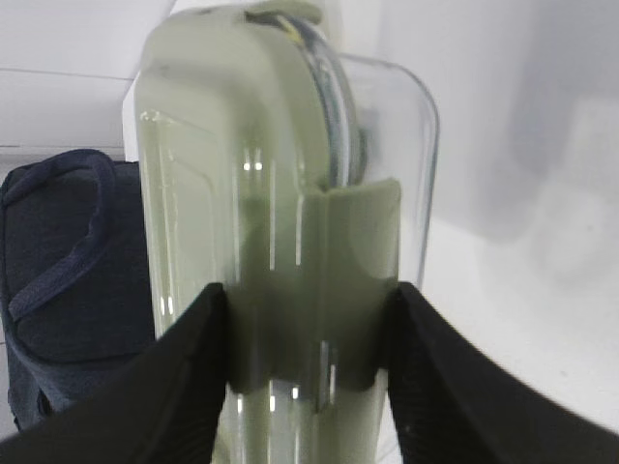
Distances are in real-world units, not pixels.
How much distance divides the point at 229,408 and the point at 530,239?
144 millimetres

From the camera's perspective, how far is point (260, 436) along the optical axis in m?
0.112

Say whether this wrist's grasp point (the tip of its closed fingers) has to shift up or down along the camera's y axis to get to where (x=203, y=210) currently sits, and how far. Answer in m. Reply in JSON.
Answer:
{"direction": "up", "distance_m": 0.027}

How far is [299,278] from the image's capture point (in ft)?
0.314

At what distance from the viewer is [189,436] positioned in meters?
0.078

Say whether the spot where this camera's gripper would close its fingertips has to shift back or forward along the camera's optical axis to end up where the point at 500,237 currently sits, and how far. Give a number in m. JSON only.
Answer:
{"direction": "forward", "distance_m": 0.092}

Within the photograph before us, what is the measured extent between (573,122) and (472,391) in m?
0.148

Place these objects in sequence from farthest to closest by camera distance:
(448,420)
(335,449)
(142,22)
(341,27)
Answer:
(142,22) > (341,27) > (335,449) > (448,420)

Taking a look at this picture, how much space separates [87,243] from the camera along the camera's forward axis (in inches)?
13.52

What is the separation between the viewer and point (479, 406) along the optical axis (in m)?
0.069

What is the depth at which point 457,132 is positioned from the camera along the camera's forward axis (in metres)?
0.232

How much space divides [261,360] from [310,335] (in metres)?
0.015

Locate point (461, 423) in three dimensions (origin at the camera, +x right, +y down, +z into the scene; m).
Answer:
(0.021, 0.029, 0.066)

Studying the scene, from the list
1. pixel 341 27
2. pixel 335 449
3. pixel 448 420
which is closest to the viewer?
pixel 448 420

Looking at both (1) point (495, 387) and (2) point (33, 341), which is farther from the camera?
(2) point (33, 341)

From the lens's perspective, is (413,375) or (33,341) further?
(33,341)

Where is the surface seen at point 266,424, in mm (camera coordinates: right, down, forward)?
(-11, 49, 111)

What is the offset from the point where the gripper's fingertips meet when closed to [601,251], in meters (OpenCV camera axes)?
(0.107, -0.012, 0.055)

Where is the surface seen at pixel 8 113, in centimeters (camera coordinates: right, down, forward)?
(-57.6, -19.2, 90.7)

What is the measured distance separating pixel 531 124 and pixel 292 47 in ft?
0.458

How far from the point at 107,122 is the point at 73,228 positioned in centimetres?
71.4

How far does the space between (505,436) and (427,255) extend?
196mm

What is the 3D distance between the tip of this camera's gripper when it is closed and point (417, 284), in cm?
14.9

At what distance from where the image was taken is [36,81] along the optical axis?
32.01 inches

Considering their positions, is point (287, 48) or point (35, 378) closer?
point (287, 48)

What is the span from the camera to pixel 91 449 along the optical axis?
0.058 metres

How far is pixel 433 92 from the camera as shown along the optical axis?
9.65 inches
